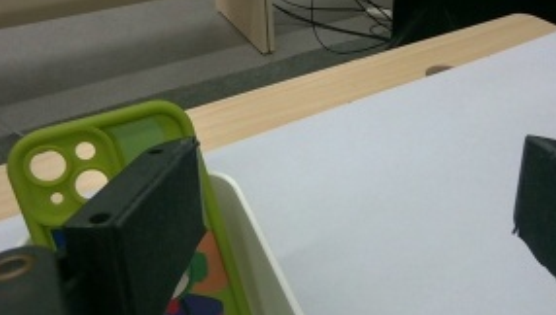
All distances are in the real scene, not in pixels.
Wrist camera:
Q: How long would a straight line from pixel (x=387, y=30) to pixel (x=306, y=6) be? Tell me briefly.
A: approx 47 centimetres
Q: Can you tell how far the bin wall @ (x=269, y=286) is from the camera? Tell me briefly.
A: Roughly 19 centimetres from the viewpoint.
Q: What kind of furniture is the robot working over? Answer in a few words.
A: A light wooden table
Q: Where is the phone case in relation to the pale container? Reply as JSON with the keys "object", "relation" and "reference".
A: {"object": "phone case", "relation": "in", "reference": "pale container"}
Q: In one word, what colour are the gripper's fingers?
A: Black
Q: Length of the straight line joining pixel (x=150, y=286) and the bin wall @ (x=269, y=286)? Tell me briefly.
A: Around 12 centimetres, point to point.
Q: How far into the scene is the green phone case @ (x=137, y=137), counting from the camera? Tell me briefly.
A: 20 centimetres or so.
